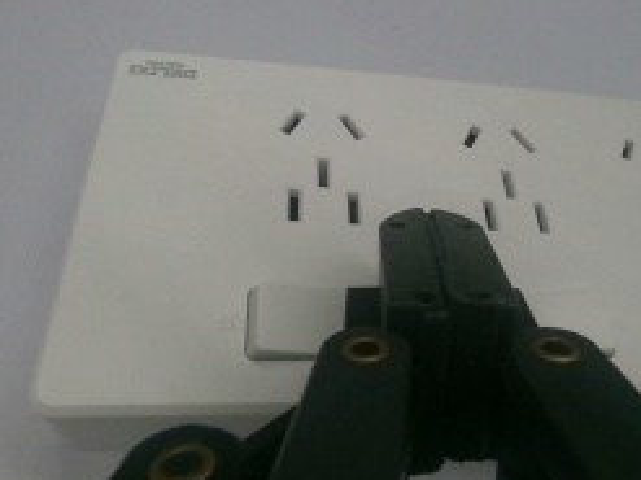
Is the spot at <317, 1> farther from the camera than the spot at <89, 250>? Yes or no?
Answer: yes
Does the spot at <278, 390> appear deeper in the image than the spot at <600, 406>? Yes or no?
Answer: yes
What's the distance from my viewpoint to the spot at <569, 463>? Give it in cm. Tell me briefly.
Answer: Roughly 5.4 centimeters from the viewpoint.
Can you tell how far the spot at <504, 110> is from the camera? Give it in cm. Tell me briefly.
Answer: Looks like 14.6 centimeters.
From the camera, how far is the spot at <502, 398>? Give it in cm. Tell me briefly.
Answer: I'd say 7.3 centimeters.
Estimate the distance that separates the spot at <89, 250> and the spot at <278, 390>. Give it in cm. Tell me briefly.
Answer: Looks like 4.5 centimeters.
